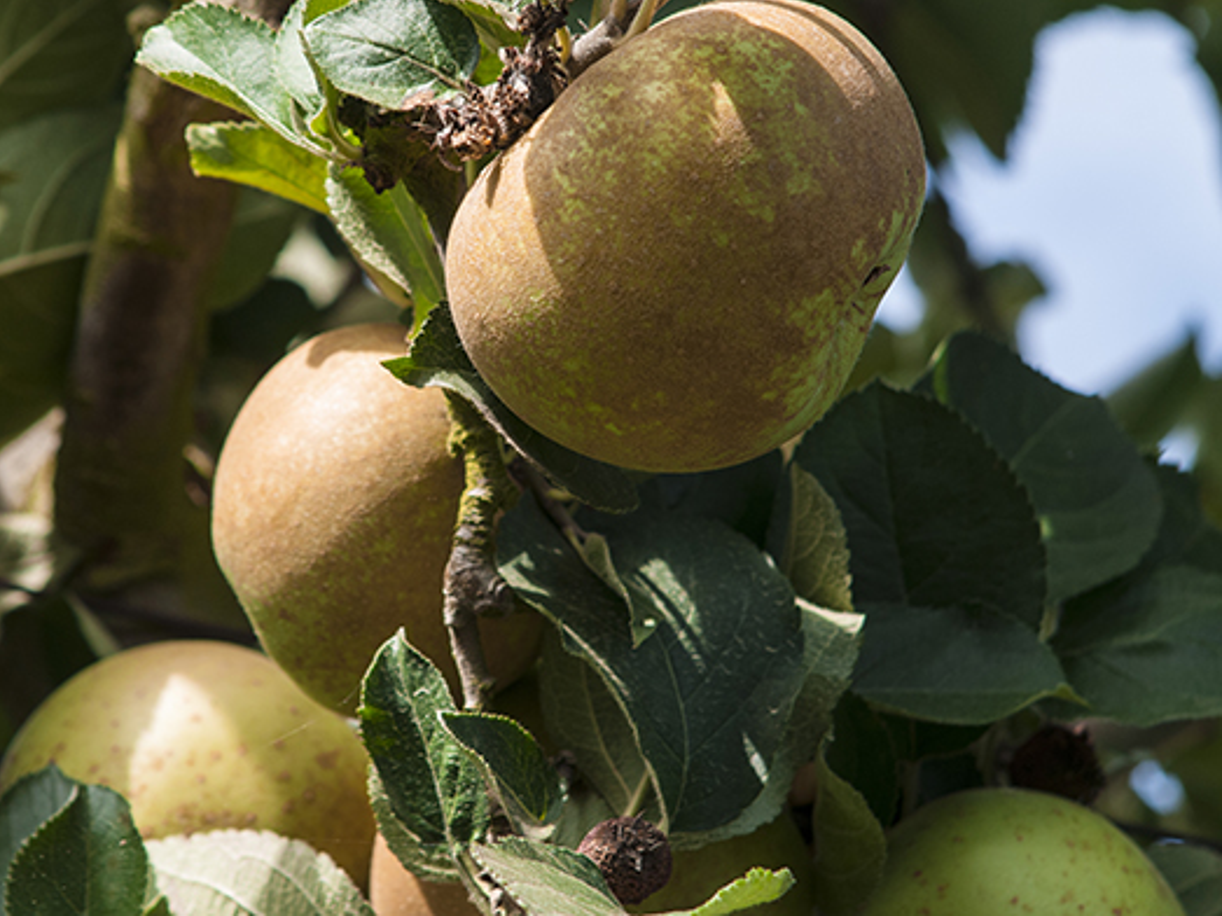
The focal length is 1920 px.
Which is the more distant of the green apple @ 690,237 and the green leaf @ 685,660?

green leaf

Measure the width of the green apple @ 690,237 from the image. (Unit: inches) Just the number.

2.8

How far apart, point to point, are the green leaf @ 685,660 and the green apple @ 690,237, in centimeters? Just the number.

7.6

